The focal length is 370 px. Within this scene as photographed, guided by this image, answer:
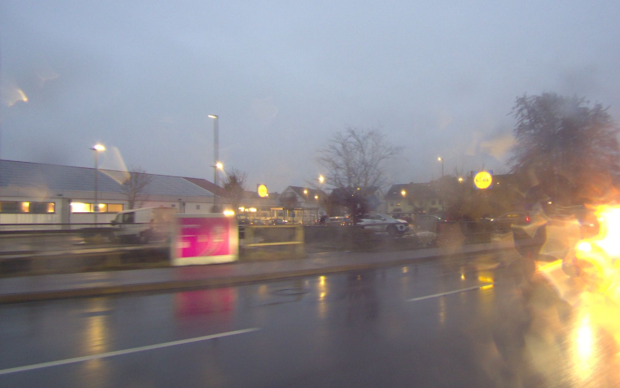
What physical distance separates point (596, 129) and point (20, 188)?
209 feet

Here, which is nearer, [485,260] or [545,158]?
[485,260]

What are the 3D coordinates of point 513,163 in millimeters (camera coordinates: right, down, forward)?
(25869, -3801, 45890)

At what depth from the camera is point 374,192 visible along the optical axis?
1505 cm

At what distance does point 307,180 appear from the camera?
22.9 m

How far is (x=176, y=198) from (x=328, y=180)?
2759 cm

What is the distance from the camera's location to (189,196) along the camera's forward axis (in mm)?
46314

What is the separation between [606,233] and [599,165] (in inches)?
1703

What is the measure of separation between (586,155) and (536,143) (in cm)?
562

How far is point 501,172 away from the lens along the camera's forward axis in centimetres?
4985

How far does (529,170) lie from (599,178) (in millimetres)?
7256

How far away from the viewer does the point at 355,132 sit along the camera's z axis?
76.5 feet

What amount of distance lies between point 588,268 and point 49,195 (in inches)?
1567

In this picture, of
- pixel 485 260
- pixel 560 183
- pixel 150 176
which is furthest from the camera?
pixel 560 183

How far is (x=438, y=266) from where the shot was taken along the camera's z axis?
17.2 metres

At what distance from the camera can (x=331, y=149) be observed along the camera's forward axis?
78.7 ft

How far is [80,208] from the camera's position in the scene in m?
36.6

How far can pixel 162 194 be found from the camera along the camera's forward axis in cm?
4328

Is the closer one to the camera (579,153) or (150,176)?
(150,176)

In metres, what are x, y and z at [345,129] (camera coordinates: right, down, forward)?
(2.25, -3.87, 23.19)

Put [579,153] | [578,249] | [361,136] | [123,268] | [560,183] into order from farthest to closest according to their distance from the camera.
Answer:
[579,153]
[560,183]
[361,136]
[123,268]
[578,249]

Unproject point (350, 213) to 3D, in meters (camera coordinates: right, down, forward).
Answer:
(2.54, 1.15, 23.07)
